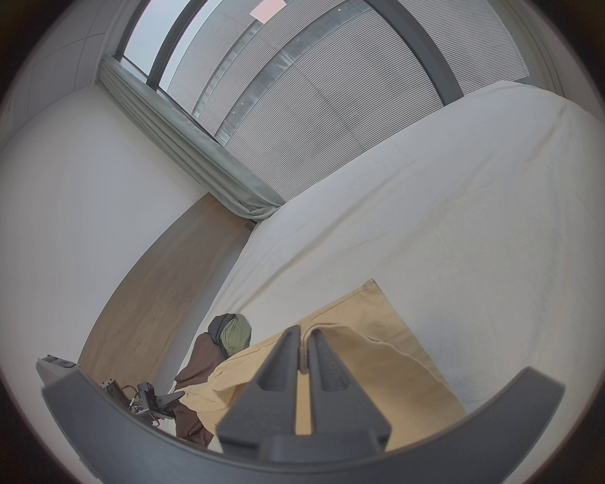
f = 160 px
1. What's the depth of the point at (267, 193) in this frame in cm? Number only.
115.3
2. Compute the norm of the vector from the point at (267, 193) to the point at (279, 306). Answer in cm. Number only.
92.9
3. Range to the point at (167, 163) in cm? Number only.
99.2
4. How far from the camera would you say the point at (342, 101) is in cm? Number only.
73.6
